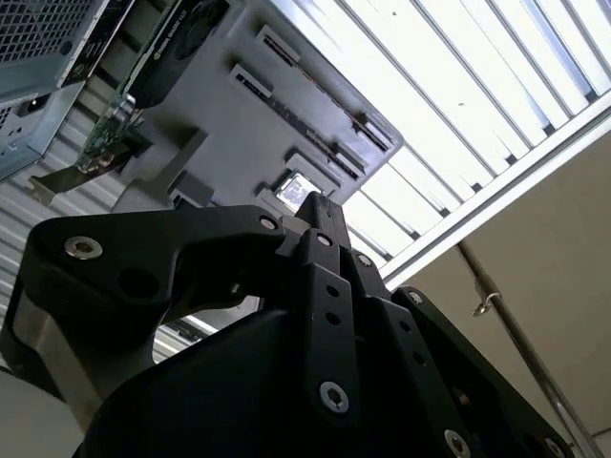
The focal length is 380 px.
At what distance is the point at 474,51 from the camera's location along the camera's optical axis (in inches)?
12.20

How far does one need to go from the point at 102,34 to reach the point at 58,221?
0.274 meters

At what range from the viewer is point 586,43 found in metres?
0.306

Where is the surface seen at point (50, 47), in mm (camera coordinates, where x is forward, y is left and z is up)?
(231, 157, 112)

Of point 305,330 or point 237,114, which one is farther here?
point 237,114

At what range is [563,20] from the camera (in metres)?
0.298

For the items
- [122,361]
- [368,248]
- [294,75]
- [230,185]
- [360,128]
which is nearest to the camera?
[122,361]

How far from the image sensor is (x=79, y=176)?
27.4 cm

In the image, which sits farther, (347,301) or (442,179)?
(442,179)

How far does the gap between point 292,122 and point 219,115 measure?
2.57 inches

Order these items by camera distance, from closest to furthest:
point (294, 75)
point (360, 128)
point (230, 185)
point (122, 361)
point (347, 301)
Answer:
point (122, 361)
point (347, 301)
point (294, 75)
point (360, 128)
point (230, 185)

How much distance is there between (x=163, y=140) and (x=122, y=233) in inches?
11.57

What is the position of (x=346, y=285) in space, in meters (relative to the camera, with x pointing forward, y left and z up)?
(0.097, -0.011, -0.015)

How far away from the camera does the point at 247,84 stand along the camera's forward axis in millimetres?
305

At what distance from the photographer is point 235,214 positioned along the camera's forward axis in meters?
0.108

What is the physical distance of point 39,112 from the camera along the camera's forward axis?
0.317 meters

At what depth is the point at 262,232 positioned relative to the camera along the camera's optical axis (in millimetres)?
105

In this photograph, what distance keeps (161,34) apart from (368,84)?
170 mm

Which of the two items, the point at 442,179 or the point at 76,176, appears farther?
the point at 442,179

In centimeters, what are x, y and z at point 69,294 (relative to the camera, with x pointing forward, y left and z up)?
(6.5, 4.1, -1.1)

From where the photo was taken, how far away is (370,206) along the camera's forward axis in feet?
1.271

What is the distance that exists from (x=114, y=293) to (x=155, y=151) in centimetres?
31.7

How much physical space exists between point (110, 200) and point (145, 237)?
35.1 centimetres
